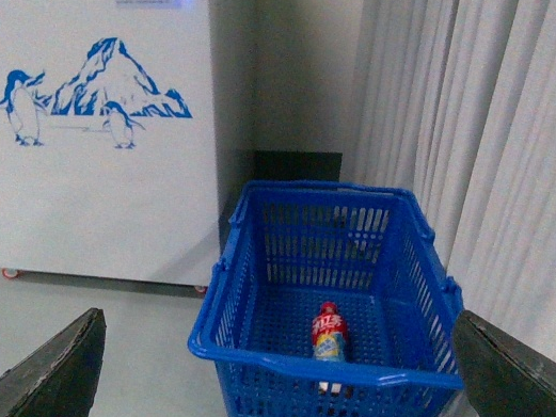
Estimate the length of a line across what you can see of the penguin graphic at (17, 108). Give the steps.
Physical size: about 11.0 cm
Edges: (15, 135), (22, 71)
Apparent size = sqrt((22 - 15)^2 + (135 - 71)^2) = 64 px
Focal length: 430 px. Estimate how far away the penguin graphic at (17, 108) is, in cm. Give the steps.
Depth = focal length * physical size / apparent size = 430 * 11.0 / 64 = 73.9 cm
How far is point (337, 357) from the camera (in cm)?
68.4
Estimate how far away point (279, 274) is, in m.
0.88
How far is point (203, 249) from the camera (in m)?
0.81
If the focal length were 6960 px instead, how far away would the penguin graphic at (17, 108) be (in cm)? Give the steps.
Depth = focal length * physical size / apparent size = 6960 * 11.0 / 64 = 1196.2 cm
